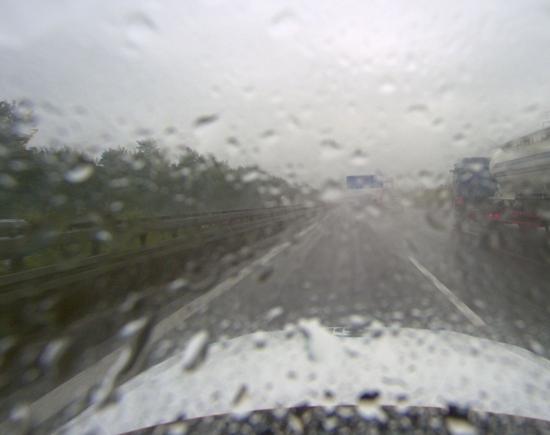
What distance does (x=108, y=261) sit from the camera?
636 cm

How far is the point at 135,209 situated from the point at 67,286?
24.3ft

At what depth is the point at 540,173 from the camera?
9661 mm

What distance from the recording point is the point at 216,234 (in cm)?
1092

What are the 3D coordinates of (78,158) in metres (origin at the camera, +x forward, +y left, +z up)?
(41.99, 20.41, 6.46)

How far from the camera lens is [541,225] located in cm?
982

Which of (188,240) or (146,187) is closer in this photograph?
(188,240)

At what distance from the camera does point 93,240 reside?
6.37m

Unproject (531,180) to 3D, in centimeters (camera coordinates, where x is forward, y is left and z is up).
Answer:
(1040, -903, 126)

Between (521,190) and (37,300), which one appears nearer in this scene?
(37,300)

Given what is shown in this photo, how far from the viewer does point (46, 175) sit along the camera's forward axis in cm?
3644

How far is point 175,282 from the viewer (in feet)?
24.5

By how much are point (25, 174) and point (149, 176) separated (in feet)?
64.8

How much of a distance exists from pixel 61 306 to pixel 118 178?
160 ft

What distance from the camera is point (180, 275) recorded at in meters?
8.17

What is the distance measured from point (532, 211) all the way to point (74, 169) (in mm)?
43640

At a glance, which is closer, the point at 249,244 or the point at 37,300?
the point at 37,300

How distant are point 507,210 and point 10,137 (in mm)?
40795

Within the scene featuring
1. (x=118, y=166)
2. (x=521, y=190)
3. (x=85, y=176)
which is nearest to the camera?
(x=521, y=190)

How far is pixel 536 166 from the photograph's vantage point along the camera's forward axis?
978 centimetres

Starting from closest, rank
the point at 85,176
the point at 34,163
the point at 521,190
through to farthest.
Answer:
the point at 521,190 < the point at 34,163 < the point at 85,176

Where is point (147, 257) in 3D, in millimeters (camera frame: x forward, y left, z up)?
(7458, 2369, -732)

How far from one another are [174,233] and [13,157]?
33315mm
